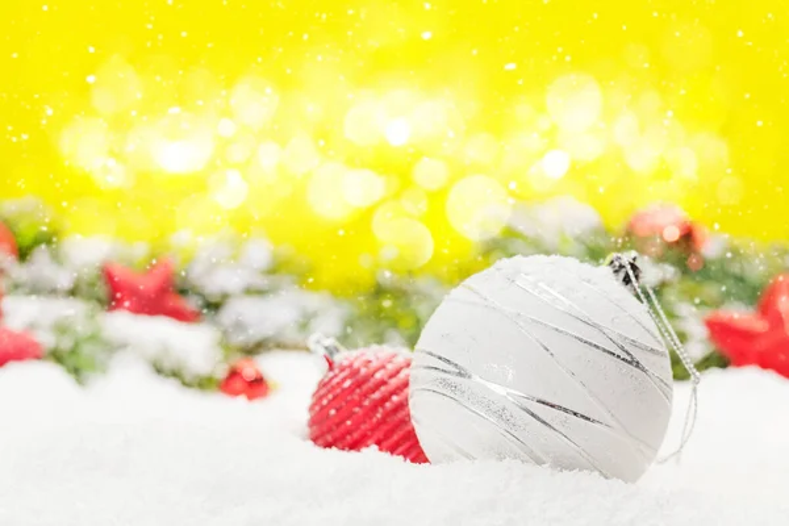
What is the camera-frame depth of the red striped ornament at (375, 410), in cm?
73.8
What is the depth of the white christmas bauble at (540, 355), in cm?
66.9
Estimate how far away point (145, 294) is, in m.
0.957
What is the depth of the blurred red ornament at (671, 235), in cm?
94.6
